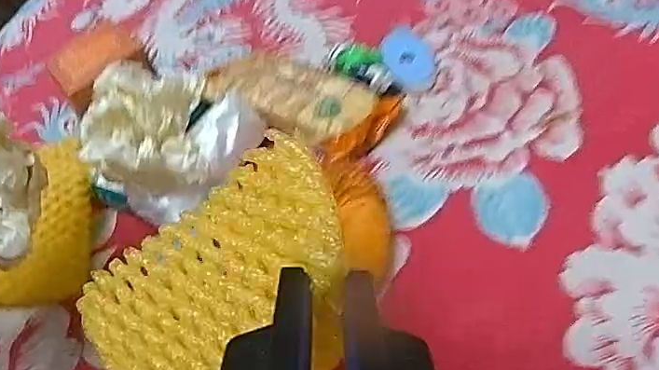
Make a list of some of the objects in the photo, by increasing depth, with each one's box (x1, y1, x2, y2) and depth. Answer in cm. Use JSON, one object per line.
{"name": "snack wrapper", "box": [77, 62, 265, 225], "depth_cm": 22.1}
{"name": "snack wrapper", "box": [206, 53, 401, 159], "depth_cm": 26.6}
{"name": "orange box", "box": [47, 26, 148, 113], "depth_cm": 26.8}
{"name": "blue round lid", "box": [379, 27, 436, 90], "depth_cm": 31.0}

